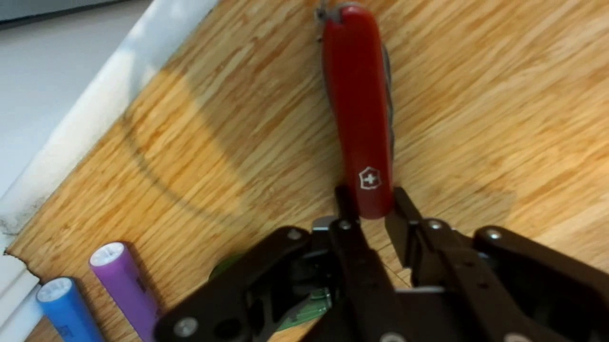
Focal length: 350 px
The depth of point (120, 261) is 7 inches.
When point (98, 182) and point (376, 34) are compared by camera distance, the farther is point (98, 182).
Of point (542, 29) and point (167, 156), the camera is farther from point (167, 156).
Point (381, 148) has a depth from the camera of 5 inches.
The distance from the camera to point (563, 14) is 5 inches.
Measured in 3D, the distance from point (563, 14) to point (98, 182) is 8 inches.
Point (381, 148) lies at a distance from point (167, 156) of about 4 inches.
